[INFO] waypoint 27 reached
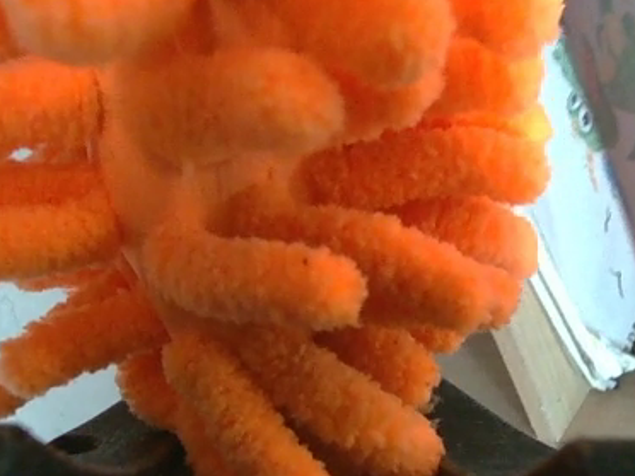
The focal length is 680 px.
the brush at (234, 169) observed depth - 7 centimetres
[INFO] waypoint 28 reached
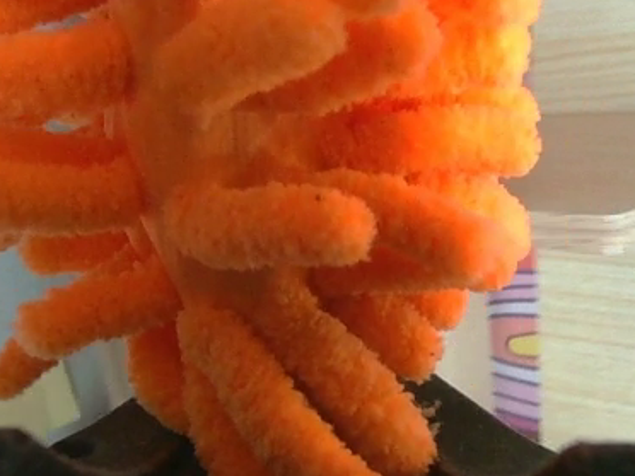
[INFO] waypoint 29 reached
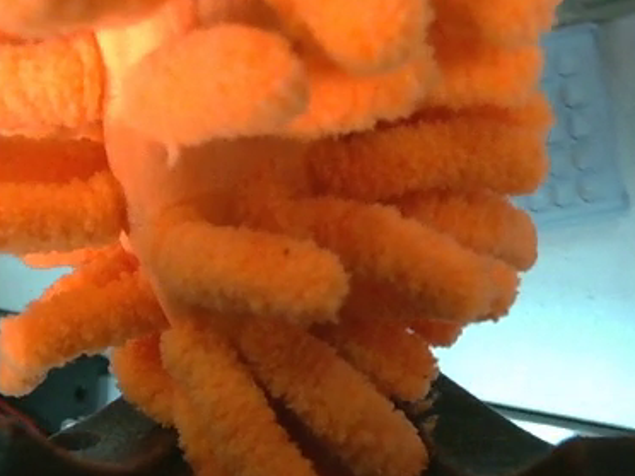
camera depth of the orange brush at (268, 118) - 6 centimetres
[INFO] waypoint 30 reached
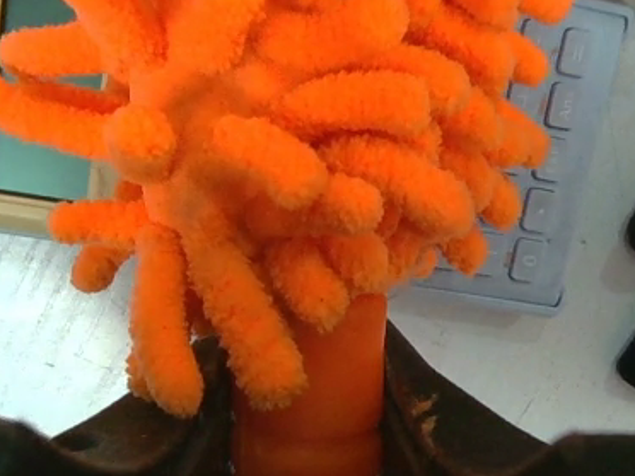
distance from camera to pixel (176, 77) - 9 centimetres
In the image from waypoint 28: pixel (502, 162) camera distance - 8 centimetres
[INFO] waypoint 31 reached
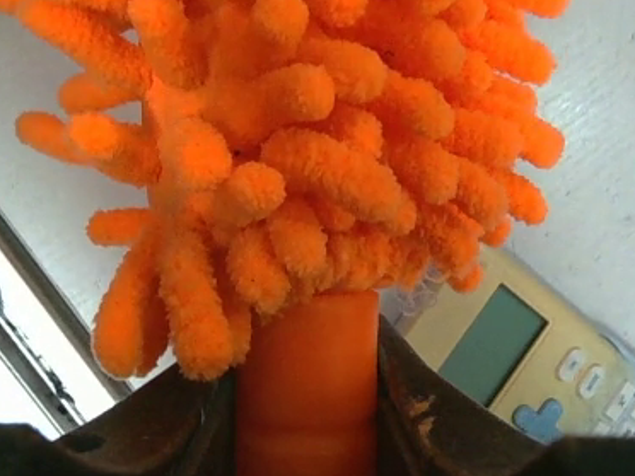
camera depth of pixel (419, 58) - 10 centimetres
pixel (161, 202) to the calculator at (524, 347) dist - 15 centimetres
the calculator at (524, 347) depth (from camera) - 22 centimetres
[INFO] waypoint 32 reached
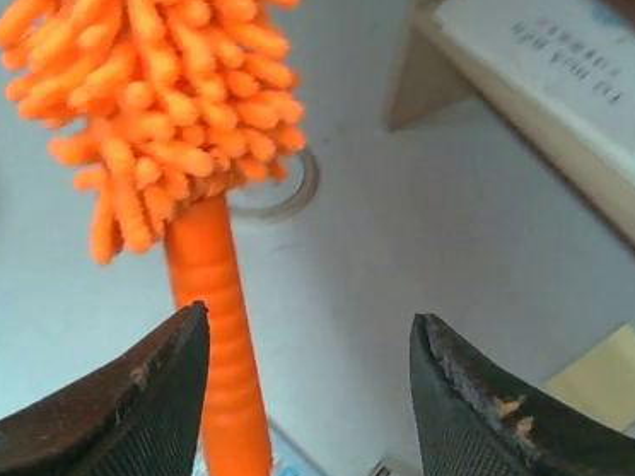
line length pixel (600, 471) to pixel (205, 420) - 18 centimetres
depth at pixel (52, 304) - 45 centimetres
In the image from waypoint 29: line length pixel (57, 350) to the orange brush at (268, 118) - 4 centimetres
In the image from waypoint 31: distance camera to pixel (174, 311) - 9 centimetres
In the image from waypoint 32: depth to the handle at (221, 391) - 23 centimetres
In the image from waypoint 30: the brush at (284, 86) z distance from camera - 9 centimetres
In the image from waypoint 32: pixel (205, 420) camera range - 23 centimetres
